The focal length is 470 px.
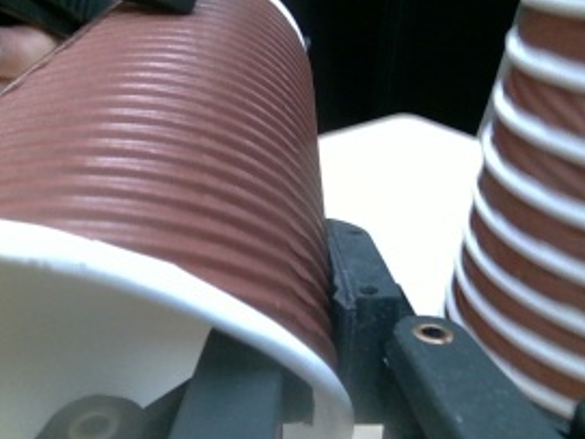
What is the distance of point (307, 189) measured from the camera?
0.305ft

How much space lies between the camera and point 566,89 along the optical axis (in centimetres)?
11.1

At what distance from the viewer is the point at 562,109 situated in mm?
113

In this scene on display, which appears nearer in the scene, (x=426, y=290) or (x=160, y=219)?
(x=160, y=219)

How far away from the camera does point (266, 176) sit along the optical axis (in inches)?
3.18

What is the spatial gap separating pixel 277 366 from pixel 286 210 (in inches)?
1.04

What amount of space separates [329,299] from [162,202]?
0.111 feet

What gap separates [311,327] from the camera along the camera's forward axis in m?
0.072

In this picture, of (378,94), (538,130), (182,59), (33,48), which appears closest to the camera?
(182,59)

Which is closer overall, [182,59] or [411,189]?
[182,59]

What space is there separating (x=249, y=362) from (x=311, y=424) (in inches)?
0.92

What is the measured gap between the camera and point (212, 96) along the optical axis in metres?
0.086

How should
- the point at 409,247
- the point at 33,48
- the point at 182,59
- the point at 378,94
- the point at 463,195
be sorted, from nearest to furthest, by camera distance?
the point at 182,59 → the point at 33,48 → the point at 409,247 → the point at 463,195 → the point at 378,94

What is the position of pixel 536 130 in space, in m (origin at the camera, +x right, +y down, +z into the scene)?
(0.060, -0.022, 0.119)

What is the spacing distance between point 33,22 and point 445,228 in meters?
0.360

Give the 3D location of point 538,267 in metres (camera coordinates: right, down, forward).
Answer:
(0.065, 0.013, 0.128)

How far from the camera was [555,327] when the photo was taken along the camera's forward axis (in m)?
0.129

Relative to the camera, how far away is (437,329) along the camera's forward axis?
2.89 inches

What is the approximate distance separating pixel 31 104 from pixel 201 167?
0.108 feet

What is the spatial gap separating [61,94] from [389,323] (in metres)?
0.068

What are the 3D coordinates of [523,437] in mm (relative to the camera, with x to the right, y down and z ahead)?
(25, 24, 52)

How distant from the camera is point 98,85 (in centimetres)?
8.0

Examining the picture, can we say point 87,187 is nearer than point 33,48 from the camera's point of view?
Yes
